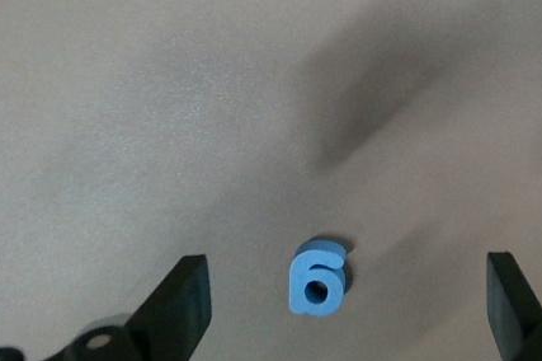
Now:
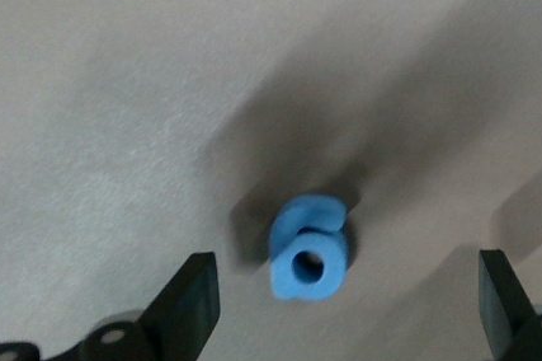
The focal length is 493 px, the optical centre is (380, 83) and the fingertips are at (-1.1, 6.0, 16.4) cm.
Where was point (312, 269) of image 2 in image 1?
[319, 293]
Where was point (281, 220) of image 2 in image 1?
[298, 258]
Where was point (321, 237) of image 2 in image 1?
[327, 271]
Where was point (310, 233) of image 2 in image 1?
[319, 268]
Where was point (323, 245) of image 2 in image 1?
[328, 278]
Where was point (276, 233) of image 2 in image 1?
[294, 266]
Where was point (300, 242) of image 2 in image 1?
[311, 274]
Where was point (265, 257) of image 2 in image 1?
[285, 283]
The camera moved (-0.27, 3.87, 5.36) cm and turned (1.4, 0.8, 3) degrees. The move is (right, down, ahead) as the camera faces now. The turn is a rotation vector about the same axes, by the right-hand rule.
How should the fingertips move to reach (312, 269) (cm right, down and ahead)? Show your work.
In image 1: (319, 293)
Lens distortion: small
Corrected for the turn = (319, 293) rotated by (-1.4, -0.8, -3) degrees = (323, 311)
Shift in y = 311 - 269 = 42 px
Pixels from centre = 311 - 83 = 228 px
Depth = (focal length * move down - pixels from centre * move ahead) / shift = (493 * 3.87 - 228 * 5.36) / 42 = (1907.91 - 1222.08) / 42 = 685.83 / 42 = 16.3 cm
Right of the camera = (x - centre x) * depth / focal length = (312 - 380) * 16.3 / 493 = -2.2 cm
Down from the camera = (y - centre y) * depth / focal length = (269 - 83) * 16.3 / 493 = 6.1 cm
From the fingertips = (right, down, depth) - fingertips = (-2.2, 6.1, 16.3) - (-1.1, 6.0, 16.4) = (-1.1, 0.1, -0.1) cm
Between the fingers? yes
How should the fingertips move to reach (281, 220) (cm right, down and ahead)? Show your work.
In image 1: (298, 258)
Lens distortion: small
Corrected for the turn = (298, 258) rotated by (-1.4, -0.8, -3) degrees = (300, 276)
Shift in y = 276 - 220 = 56 px
Pixels from centre = 276 - 83 = 193 px
Depth = (focal length * move down - pixels from centre * move ahead) / shift = (493 * 3.87 - 193 * 5.36) / 56 = (1907.91 - 1034.48) / 56 = 873.43 / 56 = 15.6 cm
Right of the camera = (x - centre x) * depth / focal length = (281 - 380) * 15.6 / 493 = -3.1 cm
Down from the camera = (y - centre y) * depth / focal length = (220 - 83) * 15.6 / 493 = 4.3 cm
From the fingertips = (right, down, depth) - fingertips = (-3.1, 4.3, 15.6) - (-1.1, 6.0, 16.4) = (-2.0, -1.7, -0.8) cm
Between the fingers? maybe
